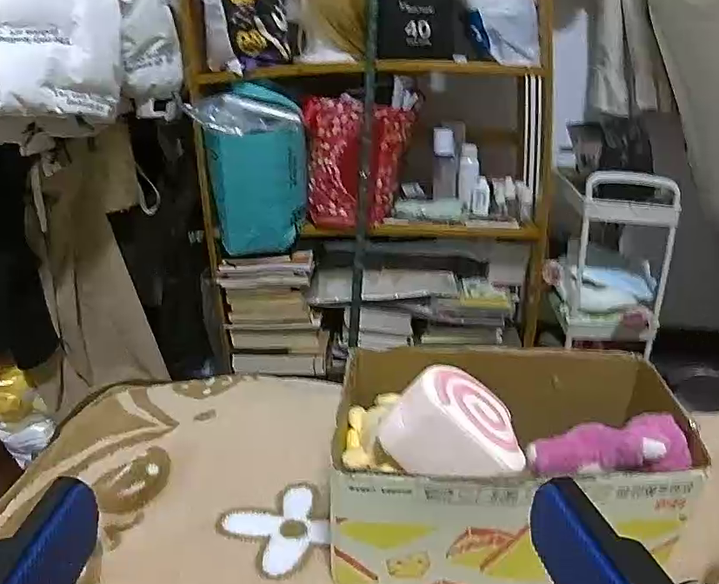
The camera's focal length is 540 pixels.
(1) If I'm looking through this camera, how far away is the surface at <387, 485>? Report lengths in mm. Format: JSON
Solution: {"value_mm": 278}
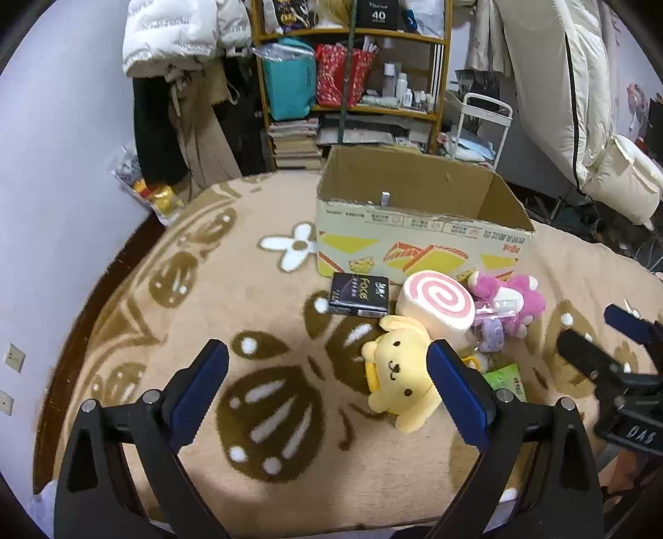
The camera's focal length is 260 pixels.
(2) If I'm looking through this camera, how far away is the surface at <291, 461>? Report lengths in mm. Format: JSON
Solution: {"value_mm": 185}
